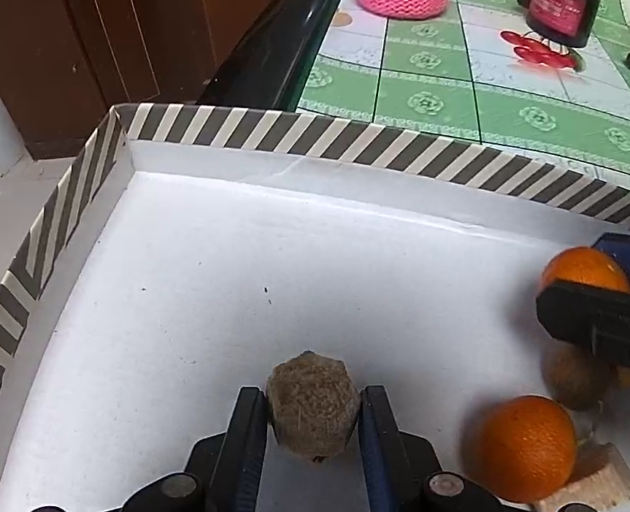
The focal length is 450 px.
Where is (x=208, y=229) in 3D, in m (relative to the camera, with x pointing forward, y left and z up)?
(0.169, 0.041, 0.010)

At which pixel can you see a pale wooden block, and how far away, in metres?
(596, 480), 0.100 metres

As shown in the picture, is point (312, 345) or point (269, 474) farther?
point (312, 345)

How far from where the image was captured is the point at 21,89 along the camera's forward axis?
1.146 m

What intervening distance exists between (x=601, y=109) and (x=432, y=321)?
8.41 inches

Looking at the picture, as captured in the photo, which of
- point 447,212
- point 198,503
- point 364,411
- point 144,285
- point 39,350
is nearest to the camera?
point 198,503

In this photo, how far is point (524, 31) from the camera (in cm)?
30.7

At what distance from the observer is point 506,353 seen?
0.469 feet

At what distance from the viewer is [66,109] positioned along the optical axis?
3.990ft

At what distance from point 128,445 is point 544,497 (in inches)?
4.84

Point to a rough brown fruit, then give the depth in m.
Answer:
(312, 416), 0.104 m

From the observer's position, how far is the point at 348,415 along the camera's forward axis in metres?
0.108

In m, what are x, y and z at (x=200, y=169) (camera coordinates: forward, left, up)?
(0.180, 0.047, 0.036)

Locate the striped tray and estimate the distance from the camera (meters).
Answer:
(216, 134), 0.166 meters

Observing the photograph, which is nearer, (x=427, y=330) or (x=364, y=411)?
(x=364, y=411)

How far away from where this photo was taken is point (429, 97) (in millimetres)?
244

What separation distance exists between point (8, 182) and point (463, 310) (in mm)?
1676

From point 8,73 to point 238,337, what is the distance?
1.464 meters

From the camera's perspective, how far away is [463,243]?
169 millimetres

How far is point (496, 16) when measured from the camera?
324mm
